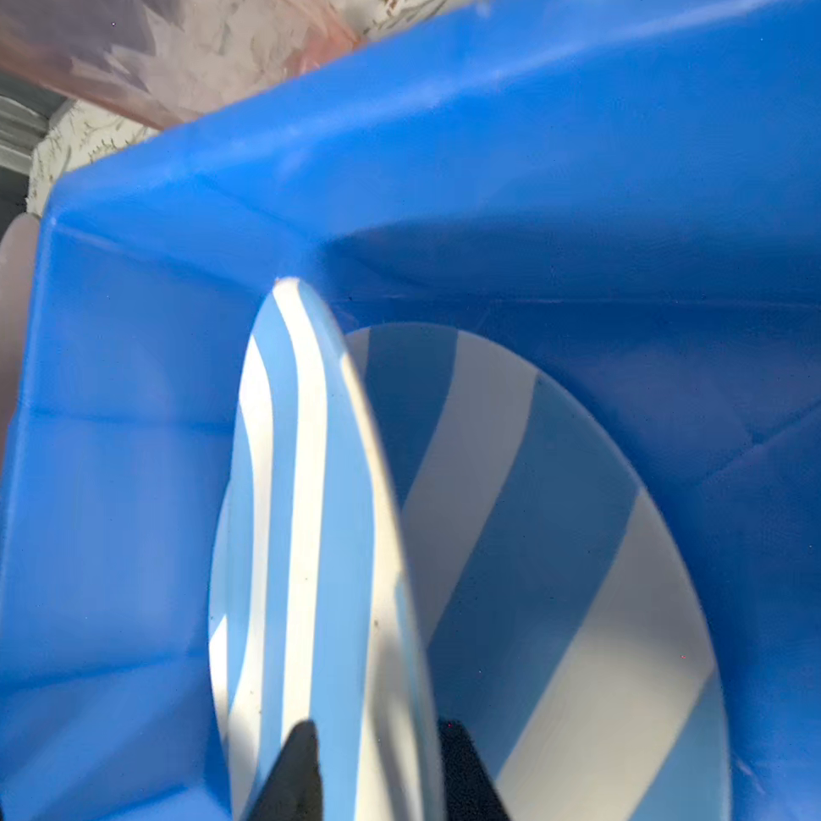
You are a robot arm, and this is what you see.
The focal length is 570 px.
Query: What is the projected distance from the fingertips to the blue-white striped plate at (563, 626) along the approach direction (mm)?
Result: about 47 millimeters
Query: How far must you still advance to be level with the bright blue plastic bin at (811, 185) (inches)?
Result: about 1.0 inches
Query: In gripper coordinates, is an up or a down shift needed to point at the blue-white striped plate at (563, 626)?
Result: down
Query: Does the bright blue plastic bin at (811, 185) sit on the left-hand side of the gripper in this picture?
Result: no
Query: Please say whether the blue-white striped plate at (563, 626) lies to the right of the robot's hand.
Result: yes
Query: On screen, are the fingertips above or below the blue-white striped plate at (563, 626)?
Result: below
